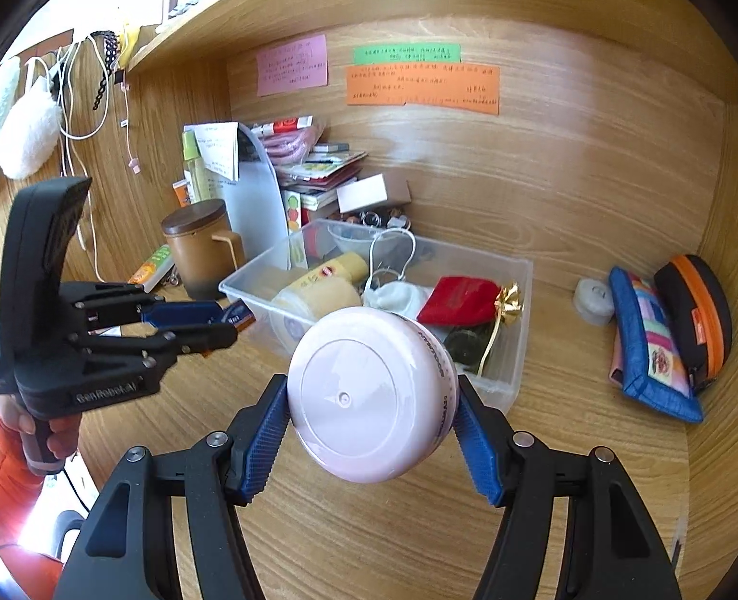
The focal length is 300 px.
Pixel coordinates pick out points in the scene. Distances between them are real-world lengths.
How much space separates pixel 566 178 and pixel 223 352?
17.40 inches

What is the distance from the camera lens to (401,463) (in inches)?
3.16

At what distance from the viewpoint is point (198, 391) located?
0.24 meters

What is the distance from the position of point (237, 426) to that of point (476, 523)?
17.4 cm

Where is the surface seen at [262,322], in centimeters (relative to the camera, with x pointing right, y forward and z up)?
(-9.3, 24.7, -2.0)

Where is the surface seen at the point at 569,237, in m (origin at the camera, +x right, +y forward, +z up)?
(0.258, 0.313, 0.082)

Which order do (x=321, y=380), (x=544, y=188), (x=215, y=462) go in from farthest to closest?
(x=544, y=188) → (x=321, y=380) → (x=215, y=462)

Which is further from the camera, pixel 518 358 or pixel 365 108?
pixel 365 108

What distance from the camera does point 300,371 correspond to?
102mm

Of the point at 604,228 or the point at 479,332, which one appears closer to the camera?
the point at 479,332

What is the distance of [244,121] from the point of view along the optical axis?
1.461 ft

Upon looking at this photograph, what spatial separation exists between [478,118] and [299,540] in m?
0.45

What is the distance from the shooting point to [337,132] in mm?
391

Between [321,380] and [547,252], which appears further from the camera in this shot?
[547,252]

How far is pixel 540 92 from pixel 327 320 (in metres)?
0.35

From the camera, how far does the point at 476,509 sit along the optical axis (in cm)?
15.7

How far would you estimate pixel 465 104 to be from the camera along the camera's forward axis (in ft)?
0.95

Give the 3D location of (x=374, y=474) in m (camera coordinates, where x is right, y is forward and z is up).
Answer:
(0.002, 0.083, -0.056)

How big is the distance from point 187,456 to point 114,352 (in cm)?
9.3

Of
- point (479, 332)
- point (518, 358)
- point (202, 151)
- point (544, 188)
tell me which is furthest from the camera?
point (202, 151)

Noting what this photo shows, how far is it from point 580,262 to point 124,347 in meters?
0.46

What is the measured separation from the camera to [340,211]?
0.38m

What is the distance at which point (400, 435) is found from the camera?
8.1 cm
